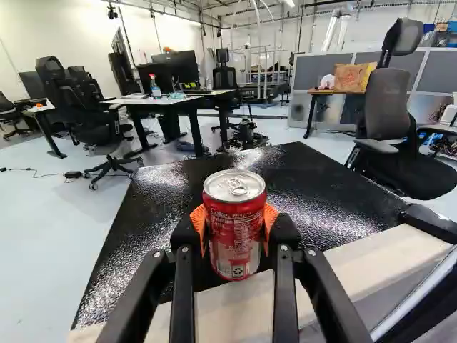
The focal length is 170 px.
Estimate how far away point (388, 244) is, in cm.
20.9
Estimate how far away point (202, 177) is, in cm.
36.9
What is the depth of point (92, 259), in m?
1.092
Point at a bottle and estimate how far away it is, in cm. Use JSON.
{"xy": [156, 93], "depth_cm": 181.9}
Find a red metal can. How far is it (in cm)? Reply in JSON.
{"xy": [233, 192], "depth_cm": 14.4}
